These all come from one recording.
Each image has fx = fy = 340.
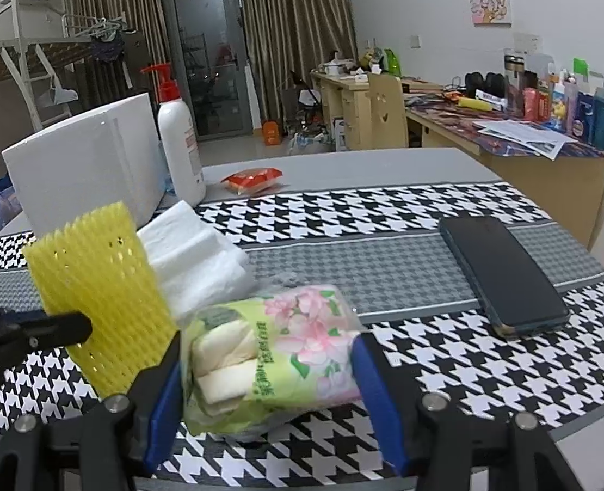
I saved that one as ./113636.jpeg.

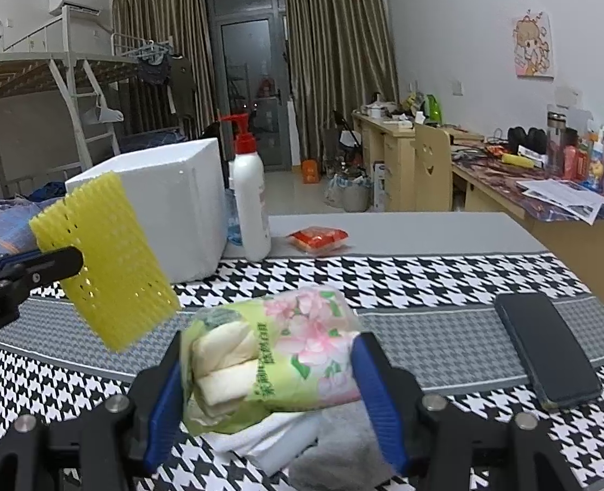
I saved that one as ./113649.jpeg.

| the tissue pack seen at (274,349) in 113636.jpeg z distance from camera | 11.1 cm |
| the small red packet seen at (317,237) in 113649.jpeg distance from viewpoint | 46.2 cm |
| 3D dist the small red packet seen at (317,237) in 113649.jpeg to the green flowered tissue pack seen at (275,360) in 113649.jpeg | 36.0 cm |
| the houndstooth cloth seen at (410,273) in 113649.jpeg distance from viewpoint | 40.8 cm |
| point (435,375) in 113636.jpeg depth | 19.0 cm |
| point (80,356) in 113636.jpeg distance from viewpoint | 15.5 cm |
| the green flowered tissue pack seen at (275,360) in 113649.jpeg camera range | 10.6 cm |
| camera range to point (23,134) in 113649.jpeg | 201.5 cm |
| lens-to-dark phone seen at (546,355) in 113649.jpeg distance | 23.5 cm |
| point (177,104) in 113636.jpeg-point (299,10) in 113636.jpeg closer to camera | Point (177,104) in 113636.jpeg |
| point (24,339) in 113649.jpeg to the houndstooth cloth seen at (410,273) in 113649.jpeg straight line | 50.2 cm |
